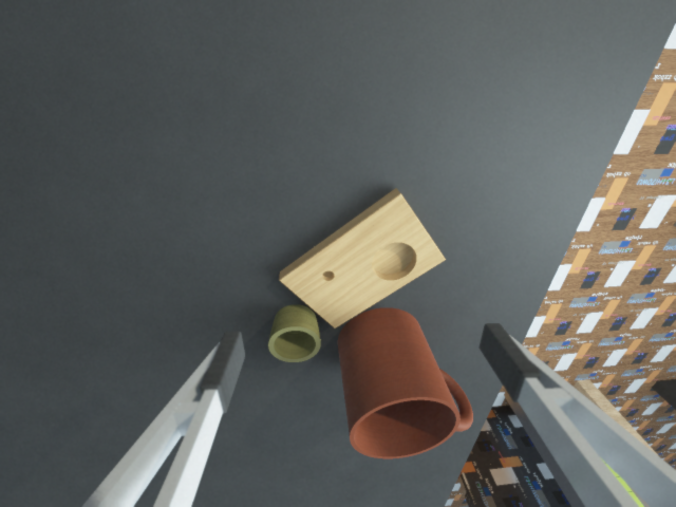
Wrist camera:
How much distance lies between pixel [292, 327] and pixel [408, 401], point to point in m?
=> 0.117m
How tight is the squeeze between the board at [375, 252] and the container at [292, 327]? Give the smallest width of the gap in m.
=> 0.005m
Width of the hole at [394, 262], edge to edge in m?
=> 0.031m
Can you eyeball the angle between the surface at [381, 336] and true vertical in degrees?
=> 0 deg
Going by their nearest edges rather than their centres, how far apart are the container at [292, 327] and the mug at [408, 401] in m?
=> 0.021m
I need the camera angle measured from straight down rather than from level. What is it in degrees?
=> 33 deg
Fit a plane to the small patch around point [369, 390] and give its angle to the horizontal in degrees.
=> 90 deg
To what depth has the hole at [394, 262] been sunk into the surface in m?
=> 0.008m
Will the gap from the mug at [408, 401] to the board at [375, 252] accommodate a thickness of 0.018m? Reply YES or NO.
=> NO
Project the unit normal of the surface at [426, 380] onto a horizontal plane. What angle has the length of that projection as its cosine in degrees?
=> 0 deg
